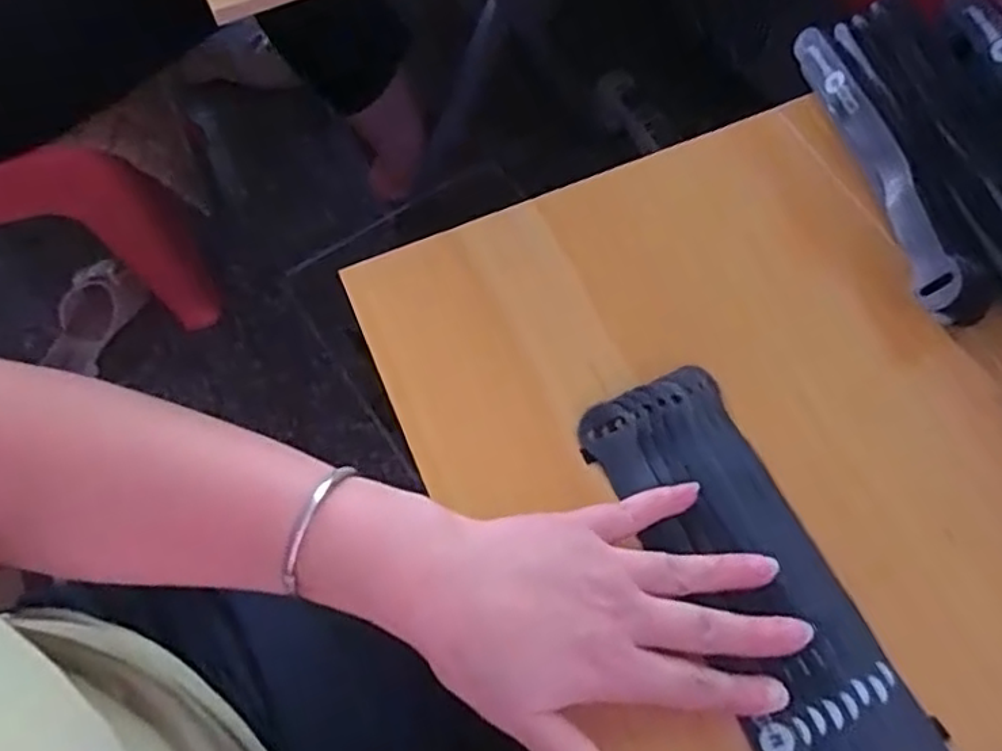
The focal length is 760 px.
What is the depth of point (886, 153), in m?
0.42
